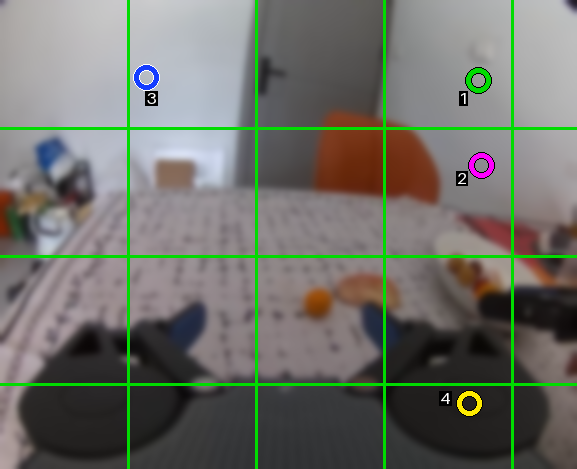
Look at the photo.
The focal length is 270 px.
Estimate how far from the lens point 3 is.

48.4 in

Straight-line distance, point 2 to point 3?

69.8 in

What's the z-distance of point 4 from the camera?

1.7 in

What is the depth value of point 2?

34.7 in

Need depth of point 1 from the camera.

31.6 in

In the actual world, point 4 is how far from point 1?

50.6 in

